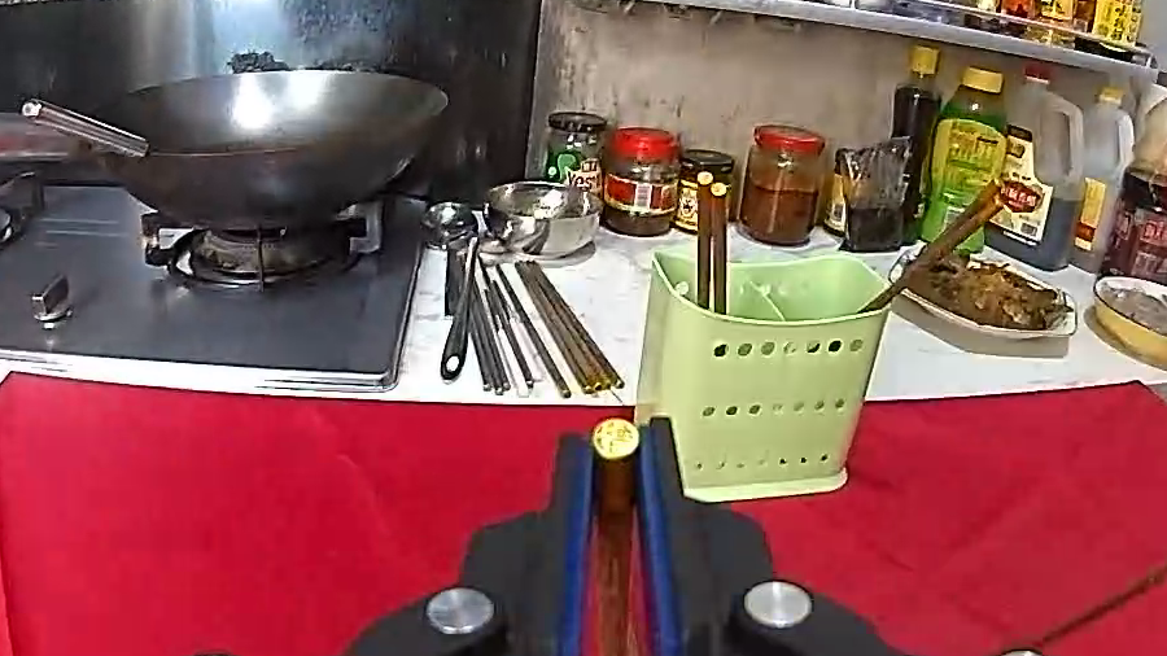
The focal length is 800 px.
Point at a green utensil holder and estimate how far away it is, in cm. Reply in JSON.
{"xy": [761, 386], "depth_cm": 45.2}
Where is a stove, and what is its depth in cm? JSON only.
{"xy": [20, 270], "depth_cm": 63.5}
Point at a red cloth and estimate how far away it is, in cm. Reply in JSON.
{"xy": [99, 533], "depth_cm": 36.9}
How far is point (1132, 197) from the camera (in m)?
0.858
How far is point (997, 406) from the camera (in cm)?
60.4
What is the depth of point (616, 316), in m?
0.723
